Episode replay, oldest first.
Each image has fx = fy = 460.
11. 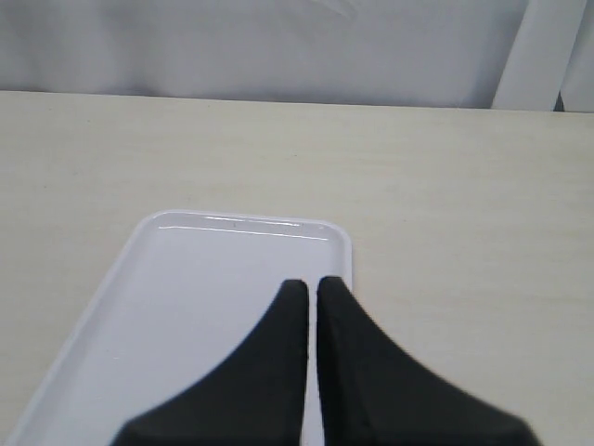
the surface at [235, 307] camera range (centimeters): 33.9
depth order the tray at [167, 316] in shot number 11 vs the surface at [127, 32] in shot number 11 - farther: surface at [127, 32] in shot number 11
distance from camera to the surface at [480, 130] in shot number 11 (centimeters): 60.1
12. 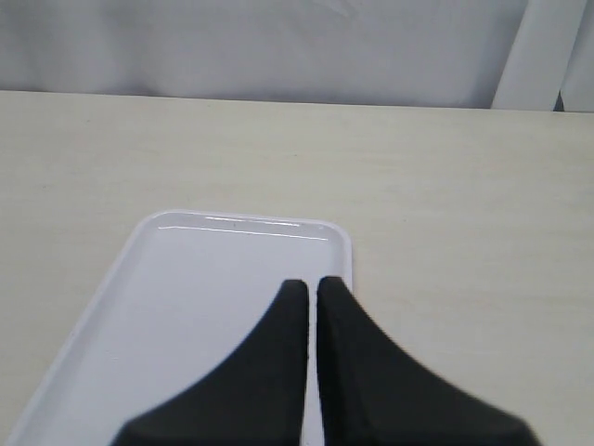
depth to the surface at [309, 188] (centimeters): 47.5
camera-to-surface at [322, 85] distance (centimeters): 69.5
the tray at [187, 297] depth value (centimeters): 34.6
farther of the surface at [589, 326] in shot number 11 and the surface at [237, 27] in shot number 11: surface at [237, 27] in shot number 11
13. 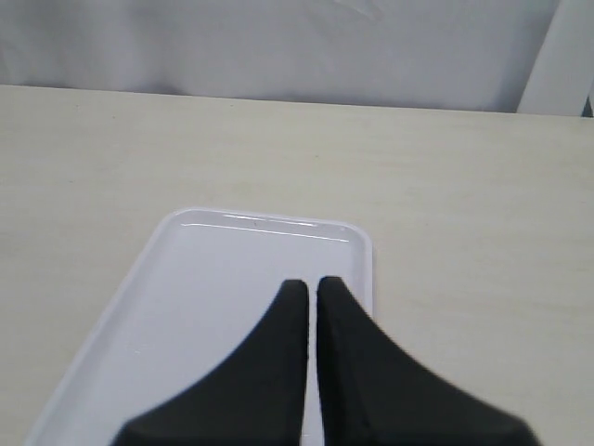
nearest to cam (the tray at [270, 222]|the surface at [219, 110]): tray at [270, 222]
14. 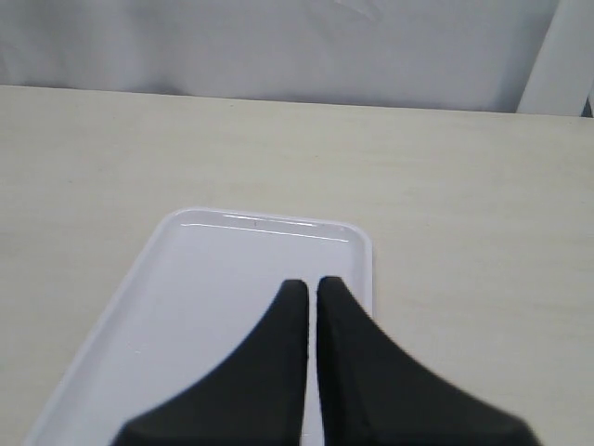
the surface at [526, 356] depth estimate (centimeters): 33.1
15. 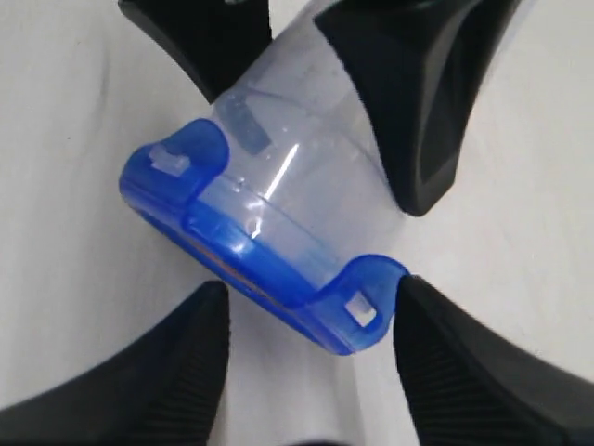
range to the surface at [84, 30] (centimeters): 26.3
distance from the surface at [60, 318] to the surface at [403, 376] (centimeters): 14.7
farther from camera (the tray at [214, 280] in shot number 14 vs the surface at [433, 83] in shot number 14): surface at [433, 83] in shot number 14
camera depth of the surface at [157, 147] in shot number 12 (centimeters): 54.6
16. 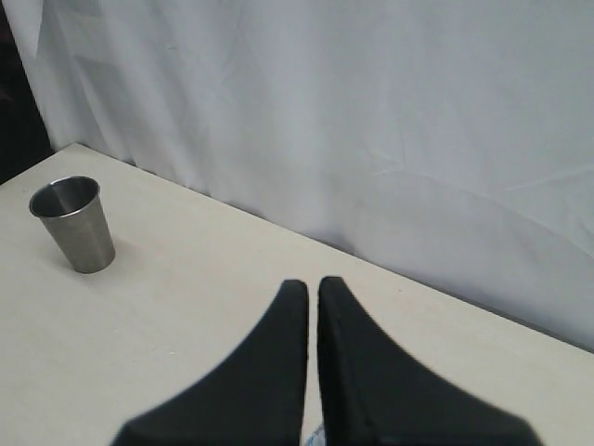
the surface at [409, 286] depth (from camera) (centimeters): 65.2
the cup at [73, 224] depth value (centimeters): 63.1
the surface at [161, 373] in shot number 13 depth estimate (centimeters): 31.3
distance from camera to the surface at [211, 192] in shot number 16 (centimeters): 82.9
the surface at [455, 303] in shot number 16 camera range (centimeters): 62.8
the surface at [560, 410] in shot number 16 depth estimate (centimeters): 51.2
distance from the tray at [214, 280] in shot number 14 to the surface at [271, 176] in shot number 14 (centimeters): 17.6
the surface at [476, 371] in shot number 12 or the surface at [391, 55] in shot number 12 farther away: surface at [391, 55] in shot number 12
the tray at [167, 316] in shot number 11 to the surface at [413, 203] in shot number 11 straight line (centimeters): 25.7
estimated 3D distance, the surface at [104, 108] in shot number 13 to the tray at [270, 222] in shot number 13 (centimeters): 38.7
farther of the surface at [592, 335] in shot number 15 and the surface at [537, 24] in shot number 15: surface at [537, 24] in shot number 15
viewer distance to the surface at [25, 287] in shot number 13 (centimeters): 37.7
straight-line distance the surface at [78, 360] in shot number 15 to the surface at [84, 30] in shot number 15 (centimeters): 18.3
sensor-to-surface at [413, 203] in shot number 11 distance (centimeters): 45.6
